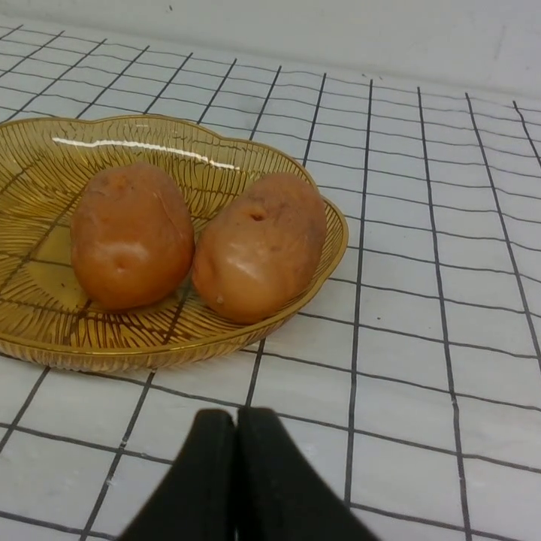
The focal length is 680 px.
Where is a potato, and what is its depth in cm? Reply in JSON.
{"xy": [134, 235], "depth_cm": 32.7}
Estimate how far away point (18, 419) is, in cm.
29.8
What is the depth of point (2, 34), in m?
0.713
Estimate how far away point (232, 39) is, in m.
0.728
